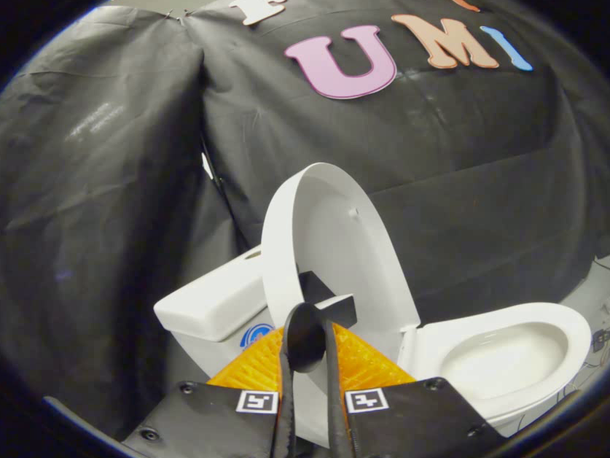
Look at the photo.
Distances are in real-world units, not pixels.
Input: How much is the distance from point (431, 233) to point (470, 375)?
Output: 461 millimeters
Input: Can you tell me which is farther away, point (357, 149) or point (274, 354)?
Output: point (357, 149)
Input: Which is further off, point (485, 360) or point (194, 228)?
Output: point (194, 228)
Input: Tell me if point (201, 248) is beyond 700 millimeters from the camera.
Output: no
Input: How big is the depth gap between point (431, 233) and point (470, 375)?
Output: 372 millimeters
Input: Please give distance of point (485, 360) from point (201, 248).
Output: 635 millimeters
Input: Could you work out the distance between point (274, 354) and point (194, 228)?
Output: 498 millimeters
